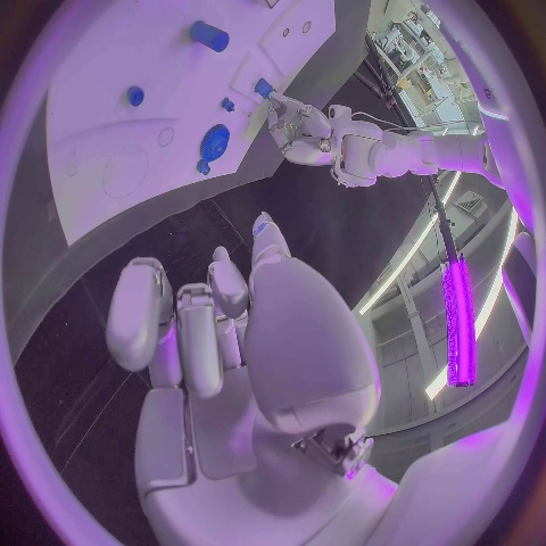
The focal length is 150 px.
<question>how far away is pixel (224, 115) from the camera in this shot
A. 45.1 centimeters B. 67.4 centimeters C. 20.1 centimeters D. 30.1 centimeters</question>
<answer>C.</answer>
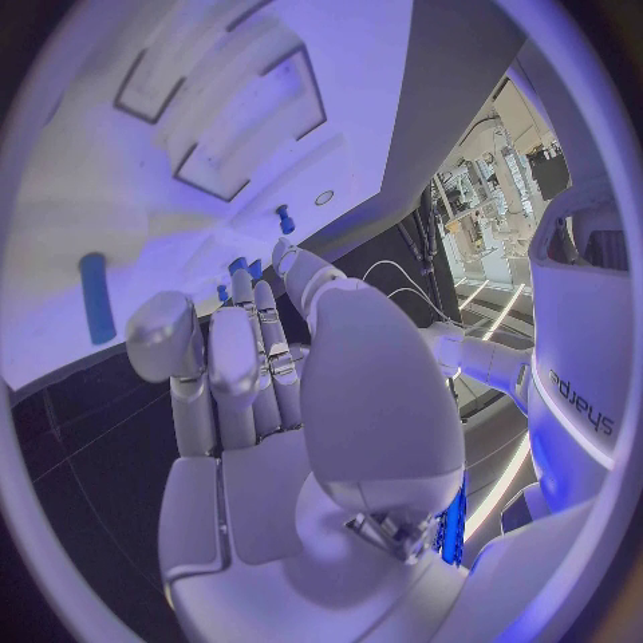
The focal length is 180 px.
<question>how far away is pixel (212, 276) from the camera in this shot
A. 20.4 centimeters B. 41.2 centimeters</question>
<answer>A.</answer>
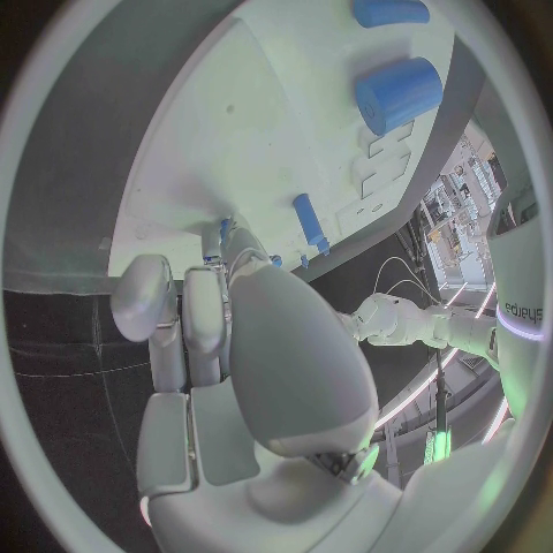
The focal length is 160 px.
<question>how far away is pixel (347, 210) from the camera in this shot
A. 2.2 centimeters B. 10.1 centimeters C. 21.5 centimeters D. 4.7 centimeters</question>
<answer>C.</answer>
